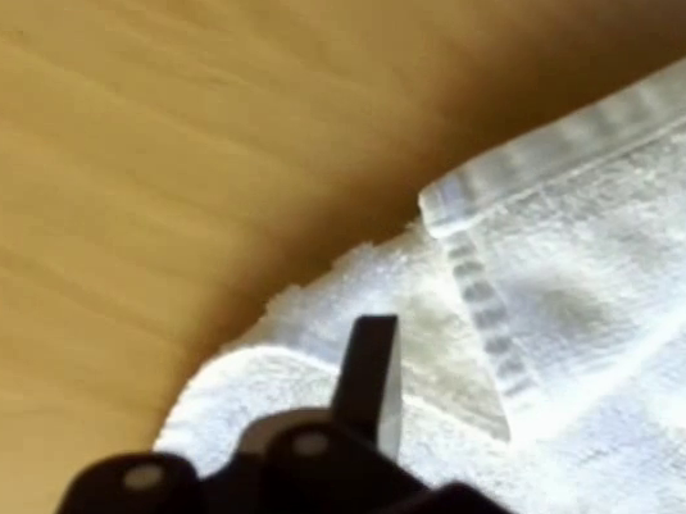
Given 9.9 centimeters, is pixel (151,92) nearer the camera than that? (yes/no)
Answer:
no
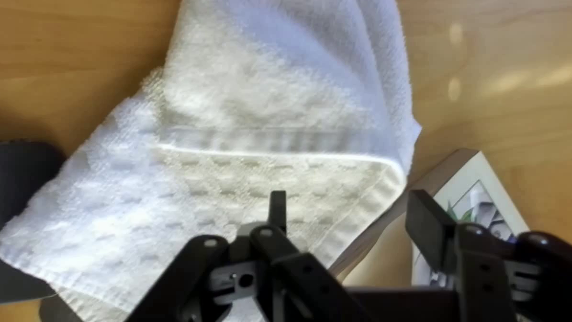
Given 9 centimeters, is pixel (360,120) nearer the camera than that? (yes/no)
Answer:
no
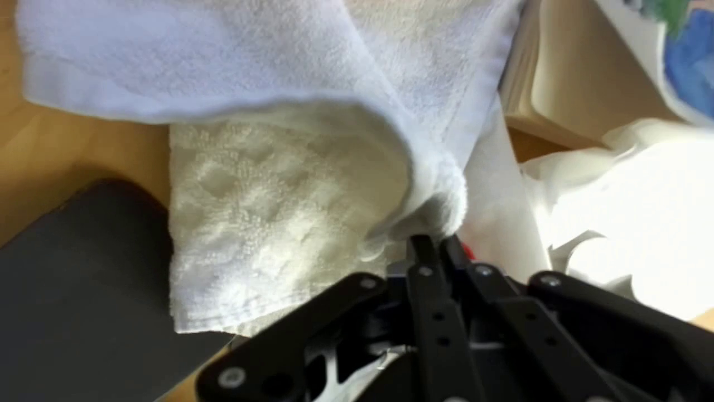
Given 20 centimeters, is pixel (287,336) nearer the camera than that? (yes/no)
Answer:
yes
